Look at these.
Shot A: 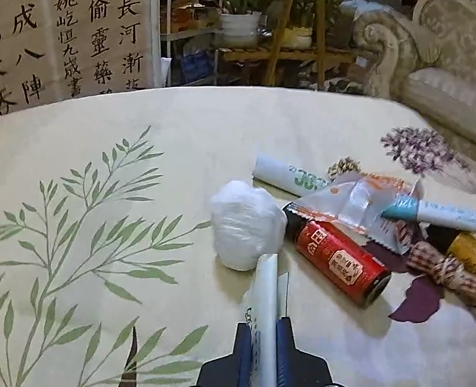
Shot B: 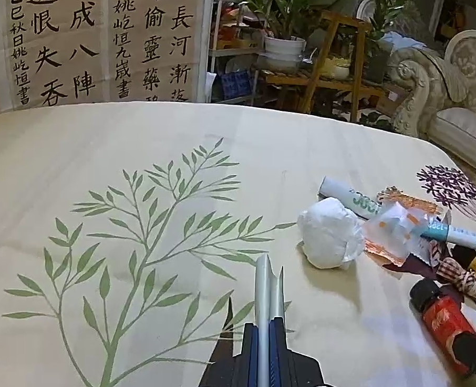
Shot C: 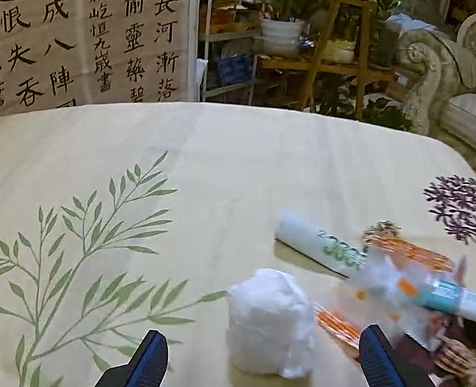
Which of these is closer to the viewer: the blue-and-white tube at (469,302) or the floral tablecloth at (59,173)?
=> blue-and-white tube
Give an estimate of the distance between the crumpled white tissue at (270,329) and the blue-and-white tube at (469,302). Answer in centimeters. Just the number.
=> 11.3
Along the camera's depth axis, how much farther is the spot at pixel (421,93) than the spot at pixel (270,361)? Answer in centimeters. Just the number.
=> 120.5
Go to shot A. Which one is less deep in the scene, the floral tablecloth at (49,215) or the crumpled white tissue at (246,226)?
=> crumpled white tissue
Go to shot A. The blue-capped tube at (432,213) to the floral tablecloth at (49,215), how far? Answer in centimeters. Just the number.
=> 25.8
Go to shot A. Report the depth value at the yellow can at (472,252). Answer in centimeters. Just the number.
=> 16.0
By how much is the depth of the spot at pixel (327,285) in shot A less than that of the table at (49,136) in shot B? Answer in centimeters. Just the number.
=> 18.6
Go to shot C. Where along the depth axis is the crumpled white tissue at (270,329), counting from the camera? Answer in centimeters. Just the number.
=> 11.6
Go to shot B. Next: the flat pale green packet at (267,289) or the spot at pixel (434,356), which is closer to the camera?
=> flat pale green packet at (267,289)
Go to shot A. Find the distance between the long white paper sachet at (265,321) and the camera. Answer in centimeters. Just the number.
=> 11.4
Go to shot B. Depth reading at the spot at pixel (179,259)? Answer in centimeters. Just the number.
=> 20.4
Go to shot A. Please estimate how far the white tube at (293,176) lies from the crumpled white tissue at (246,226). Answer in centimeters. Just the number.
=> 7.8
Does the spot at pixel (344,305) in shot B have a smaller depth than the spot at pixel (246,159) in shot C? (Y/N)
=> Y.
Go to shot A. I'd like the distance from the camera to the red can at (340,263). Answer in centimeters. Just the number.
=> 15.2
